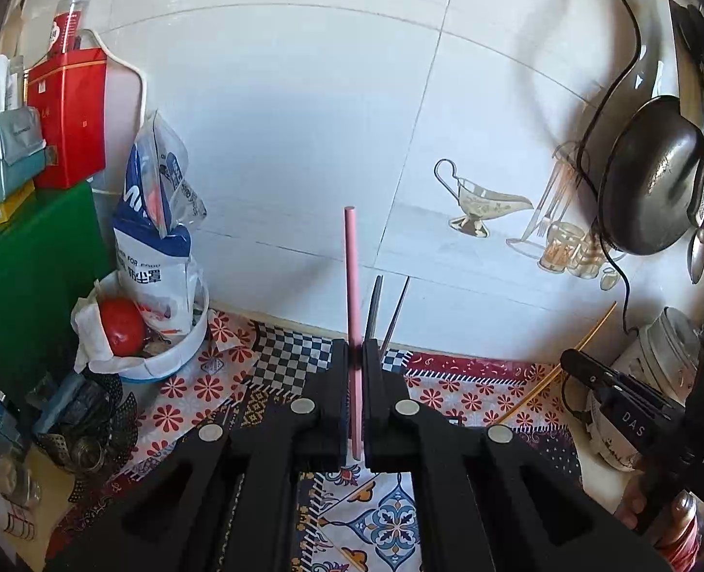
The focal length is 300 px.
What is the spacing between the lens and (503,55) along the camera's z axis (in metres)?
0.204

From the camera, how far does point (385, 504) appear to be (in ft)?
0.980

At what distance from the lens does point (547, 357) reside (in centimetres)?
46.3

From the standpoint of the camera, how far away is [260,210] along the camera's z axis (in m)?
0.345

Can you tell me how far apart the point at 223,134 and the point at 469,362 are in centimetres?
48.8

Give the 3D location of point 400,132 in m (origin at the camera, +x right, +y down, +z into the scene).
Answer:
(0.050, -0.158, 0.274)

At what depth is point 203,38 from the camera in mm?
212

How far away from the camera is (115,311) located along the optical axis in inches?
10.62

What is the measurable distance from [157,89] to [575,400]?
0.865 metres

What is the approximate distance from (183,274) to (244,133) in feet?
0.554

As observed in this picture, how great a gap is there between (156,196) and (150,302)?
128 mm

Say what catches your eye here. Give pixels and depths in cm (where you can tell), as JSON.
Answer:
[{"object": "black pan", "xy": [652, 189]}, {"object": "green board", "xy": [32, 272]}, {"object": "red tomato", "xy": [123, 333], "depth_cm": 27.0}, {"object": "blue-white bag", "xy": [156, 243], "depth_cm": 24.0}, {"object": "pink straw", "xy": [351, 272]}]

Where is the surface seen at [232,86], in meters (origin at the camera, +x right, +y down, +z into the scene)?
(-0.132, -0.214, 0.251)

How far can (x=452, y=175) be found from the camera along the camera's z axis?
0.297m

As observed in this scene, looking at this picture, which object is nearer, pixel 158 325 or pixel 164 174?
pixel 164 174

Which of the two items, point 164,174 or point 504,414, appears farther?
point 504,414

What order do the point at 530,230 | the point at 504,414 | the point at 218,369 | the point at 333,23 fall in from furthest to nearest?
the point at 504,414, the point at 218,369, the point at 530,230, the point at 333,23

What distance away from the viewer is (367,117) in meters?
0.268
